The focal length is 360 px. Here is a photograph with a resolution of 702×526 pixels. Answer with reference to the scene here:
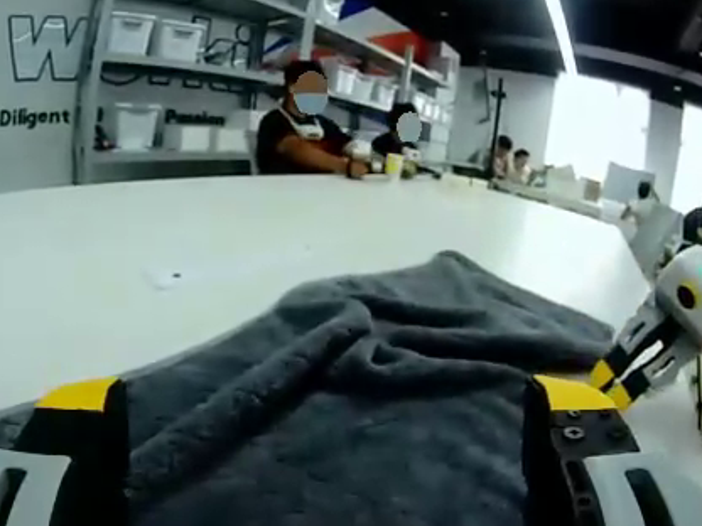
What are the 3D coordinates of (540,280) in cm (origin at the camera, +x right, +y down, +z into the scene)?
(33.6, 3.8, 57.1)

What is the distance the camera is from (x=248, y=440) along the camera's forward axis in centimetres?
19.1

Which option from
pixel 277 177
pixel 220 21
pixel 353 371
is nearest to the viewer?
pixel 353 371

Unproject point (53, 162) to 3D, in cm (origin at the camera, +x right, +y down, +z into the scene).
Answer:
(-198.1, -61.9, 170.4)

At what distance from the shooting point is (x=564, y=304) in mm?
482

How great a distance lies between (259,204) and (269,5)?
212.5cm

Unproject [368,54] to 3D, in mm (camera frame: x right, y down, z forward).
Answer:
(219, -2162, 3289)

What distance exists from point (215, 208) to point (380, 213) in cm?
40.0

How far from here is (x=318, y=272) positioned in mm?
473

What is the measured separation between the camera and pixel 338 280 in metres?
0.380

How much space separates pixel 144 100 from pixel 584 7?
487.0 centimetres

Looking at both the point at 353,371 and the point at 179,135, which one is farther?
the point at 179,135

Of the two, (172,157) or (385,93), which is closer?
(172,157)

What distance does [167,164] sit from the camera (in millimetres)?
2432

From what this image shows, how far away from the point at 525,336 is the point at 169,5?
2.905 m

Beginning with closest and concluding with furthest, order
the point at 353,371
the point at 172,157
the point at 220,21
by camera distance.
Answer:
the point at 353,371
the point at 172,157
the point at 220,21

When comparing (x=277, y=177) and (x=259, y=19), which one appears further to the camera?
(x=259, y=19)

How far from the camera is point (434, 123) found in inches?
182.12

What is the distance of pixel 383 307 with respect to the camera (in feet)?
1.180

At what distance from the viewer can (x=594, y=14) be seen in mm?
2864

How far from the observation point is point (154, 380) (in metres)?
0.213

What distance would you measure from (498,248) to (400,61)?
11.139ft

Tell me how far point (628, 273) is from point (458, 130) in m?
5.647
